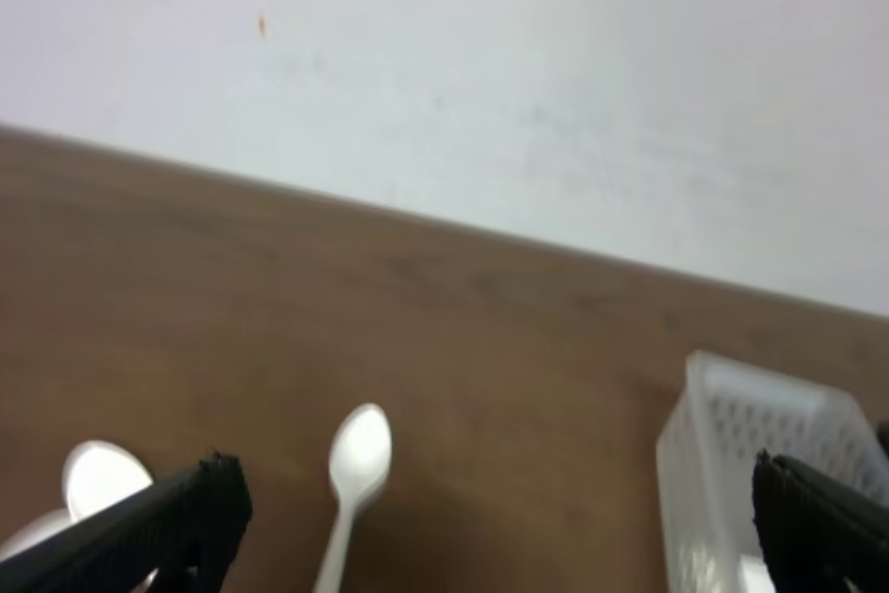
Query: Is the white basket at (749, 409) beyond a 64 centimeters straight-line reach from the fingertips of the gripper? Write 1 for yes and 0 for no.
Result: 0
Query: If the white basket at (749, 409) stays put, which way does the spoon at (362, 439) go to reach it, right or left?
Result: right
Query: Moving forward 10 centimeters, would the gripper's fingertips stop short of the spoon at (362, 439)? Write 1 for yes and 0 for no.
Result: 1
